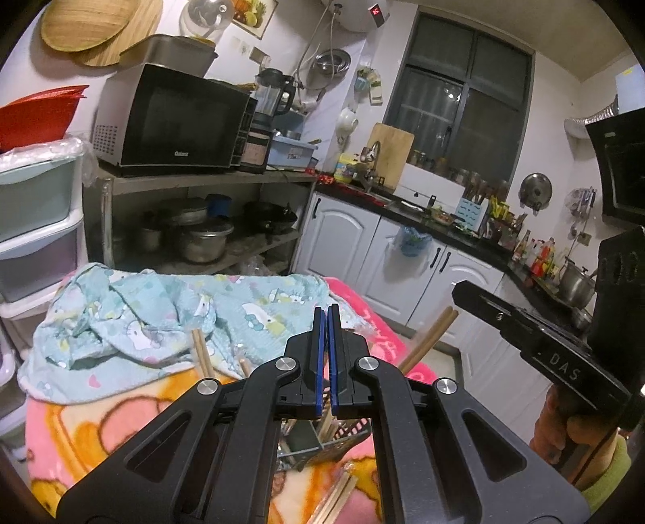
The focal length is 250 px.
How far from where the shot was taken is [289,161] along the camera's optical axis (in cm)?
120.0

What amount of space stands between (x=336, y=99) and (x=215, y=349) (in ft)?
5.620

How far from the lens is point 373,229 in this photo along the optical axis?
4.580ft

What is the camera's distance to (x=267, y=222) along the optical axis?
129.5 centimetres

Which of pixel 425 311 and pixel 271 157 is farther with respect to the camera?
pixel 425 311

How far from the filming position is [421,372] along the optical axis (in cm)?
48.6

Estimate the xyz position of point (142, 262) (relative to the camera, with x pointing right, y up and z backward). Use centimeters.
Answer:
(-64.4, -1.7, -72.8)

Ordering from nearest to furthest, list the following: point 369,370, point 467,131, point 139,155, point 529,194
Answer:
1. point 369,370
2. point 139,155
3. point 529,194
4. point 467,131

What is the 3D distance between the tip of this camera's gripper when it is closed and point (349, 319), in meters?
0.494

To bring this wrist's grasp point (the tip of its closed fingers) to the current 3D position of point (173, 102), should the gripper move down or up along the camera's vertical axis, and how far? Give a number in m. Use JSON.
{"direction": "up", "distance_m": 0.422}

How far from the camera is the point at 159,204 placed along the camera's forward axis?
849 mm

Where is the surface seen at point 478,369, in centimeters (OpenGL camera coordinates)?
(83.6, -59.7, -104.0)

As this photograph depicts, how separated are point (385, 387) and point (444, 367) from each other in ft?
5.292

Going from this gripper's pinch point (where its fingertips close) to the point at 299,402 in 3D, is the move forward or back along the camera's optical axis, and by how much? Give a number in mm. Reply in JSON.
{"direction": "back", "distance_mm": 66}

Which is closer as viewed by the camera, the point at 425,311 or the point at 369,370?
the point at 369,370

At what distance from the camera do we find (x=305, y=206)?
1.487 metres

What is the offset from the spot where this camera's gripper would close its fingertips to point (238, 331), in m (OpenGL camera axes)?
(-0.149, -0.097, -0.286)

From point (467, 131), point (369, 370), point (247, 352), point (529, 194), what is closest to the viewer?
point (369, 370)

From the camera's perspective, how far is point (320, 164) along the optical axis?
5.470 feet

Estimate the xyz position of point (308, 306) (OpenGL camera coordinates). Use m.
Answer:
(-0.030, -0.115, -0.573)

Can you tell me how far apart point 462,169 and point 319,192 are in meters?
1.156

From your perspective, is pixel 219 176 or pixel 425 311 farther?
pixel 425 311

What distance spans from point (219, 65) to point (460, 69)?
1911 mm

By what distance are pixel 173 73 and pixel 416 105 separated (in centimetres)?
196.0

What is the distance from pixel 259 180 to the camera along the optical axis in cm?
93.2

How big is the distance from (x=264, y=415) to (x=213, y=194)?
1.164 metres

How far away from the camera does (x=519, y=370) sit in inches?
27.31
